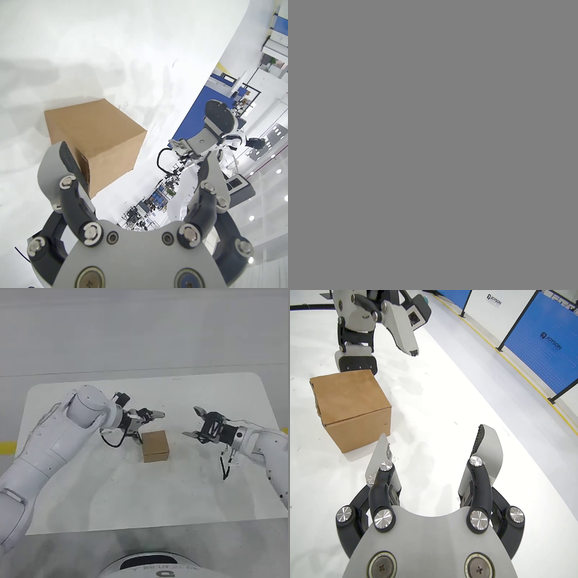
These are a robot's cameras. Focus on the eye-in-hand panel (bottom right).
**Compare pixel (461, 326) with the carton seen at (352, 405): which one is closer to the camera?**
the carton seen at (352, 405)

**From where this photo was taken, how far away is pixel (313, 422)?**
approximately 22 cm

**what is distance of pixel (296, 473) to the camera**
approximately 18 cm

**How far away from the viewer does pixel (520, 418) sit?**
approximately 157 cm

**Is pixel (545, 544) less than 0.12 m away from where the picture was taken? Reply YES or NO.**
NO

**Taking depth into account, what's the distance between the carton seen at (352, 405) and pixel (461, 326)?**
approximately 319 cm

